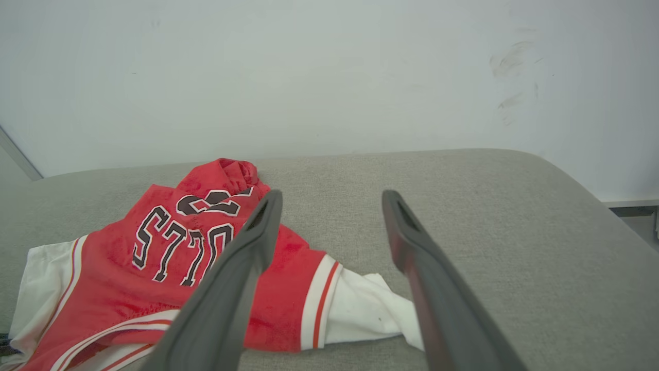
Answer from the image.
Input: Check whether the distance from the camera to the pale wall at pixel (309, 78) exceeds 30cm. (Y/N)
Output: Y
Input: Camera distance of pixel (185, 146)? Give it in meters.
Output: 0.69m
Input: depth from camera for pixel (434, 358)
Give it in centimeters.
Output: 6cm
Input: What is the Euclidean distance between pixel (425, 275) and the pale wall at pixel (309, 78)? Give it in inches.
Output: 22in
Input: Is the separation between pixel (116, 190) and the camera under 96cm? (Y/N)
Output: Y
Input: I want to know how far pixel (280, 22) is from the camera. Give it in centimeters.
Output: 51cm
